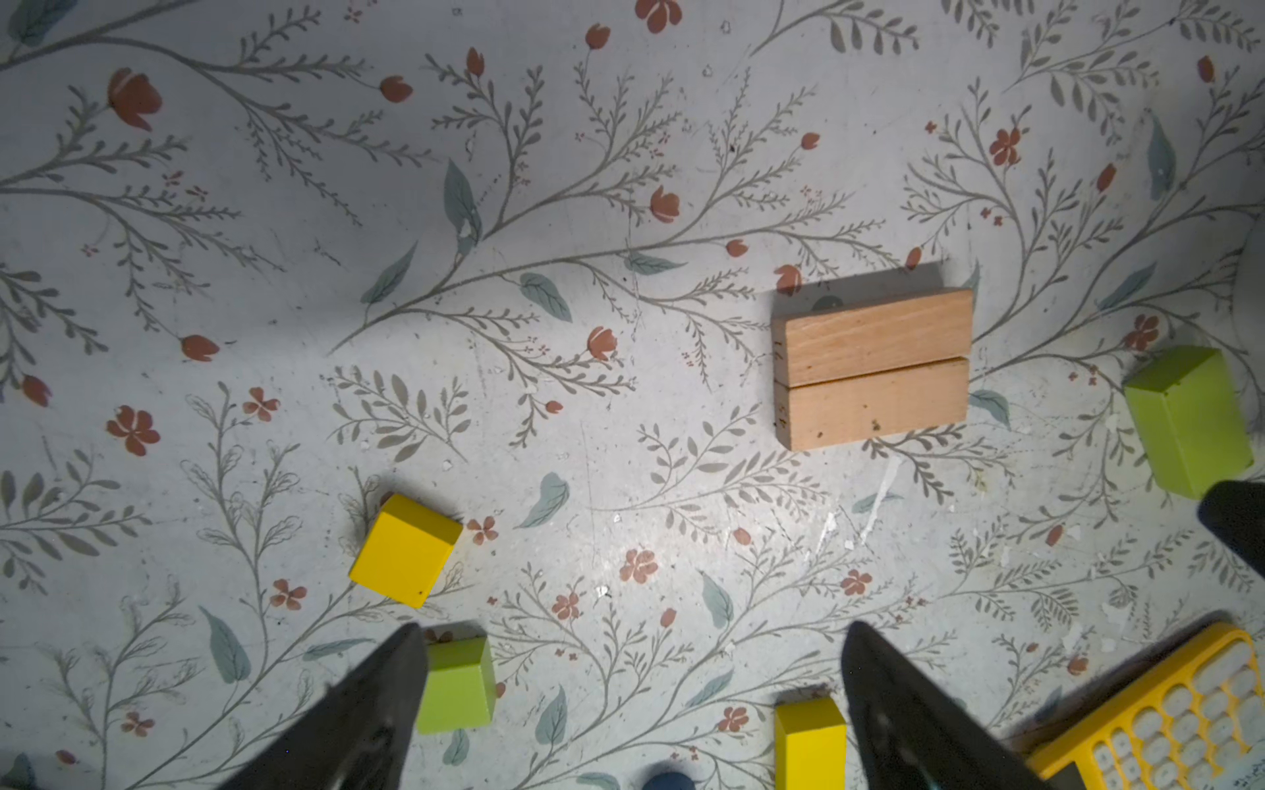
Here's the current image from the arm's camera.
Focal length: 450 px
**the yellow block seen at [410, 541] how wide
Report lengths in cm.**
3

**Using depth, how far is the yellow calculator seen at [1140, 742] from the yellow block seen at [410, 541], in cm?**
37

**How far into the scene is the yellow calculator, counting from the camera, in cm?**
23

